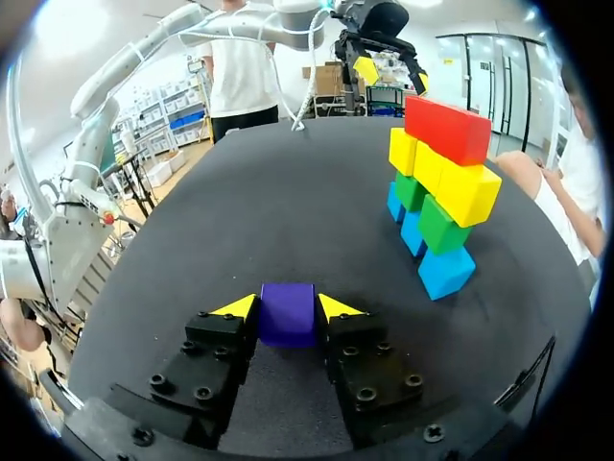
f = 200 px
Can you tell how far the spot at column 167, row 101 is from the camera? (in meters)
3.304 m
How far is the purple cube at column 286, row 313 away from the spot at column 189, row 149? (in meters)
4.549 m
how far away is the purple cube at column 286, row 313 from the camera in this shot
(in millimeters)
89 mm
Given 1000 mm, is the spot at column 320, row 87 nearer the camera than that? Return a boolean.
False
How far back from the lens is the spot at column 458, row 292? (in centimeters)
11.0 cm
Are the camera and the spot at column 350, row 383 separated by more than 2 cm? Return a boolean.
True
